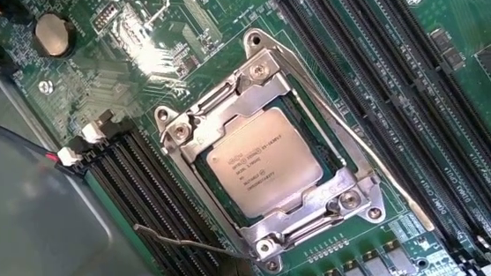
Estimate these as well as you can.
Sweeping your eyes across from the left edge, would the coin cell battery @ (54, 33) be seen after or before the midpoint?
before

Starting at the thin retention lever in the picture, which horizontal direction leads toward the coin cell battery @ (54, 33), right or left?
left

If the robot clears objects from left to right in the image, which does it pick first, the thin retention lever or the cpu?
the thin retention lever

